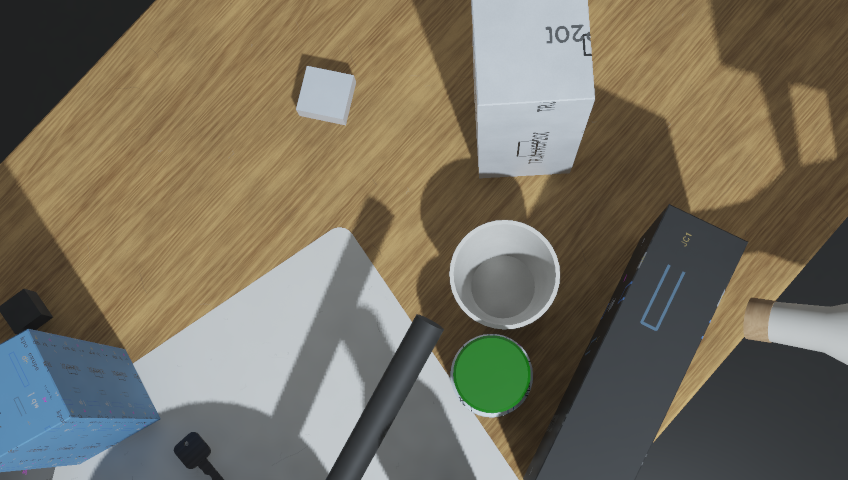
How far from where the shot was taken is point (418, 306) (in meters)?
0.941

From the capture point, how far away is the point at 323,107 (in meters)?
0.951

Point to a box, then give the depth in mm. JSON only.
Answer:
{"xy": [66, 400], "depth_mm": 742}

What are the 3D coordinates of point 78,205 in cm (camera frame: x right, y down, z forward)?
(-28.9, -2.9, 96.9)

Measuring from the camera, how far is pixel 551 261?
0.866 metres

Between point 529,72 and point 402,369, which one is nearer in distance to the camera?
point 529,72

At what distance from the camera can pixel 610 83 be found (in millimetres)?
962

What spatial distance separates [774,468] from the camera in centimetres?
175.5

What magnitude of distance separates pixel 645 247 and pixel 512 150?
12.5 centimetres

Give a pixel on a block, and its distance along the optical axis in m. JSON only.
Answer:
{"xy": [326, 95], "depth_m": 0.953}

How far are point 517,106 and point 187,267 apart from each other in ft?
1.146

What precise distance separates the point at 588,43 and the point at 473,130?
233 mm

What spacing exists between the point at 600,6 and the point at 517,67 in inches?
10.38

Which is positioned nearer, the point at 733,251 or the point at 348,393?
the point at 733,251

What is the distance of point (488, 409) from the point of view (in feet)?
2.707

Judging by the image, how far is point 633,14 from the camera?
0.970 metres

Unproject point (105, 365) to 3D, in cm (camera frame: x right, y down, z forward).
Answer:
(-23.8, 9.4, 86.7)

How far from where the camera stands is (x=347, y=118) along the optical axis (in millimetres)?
969

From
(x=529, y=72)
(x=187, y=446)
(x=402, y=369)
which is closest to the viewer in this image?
(x=529, y=72)
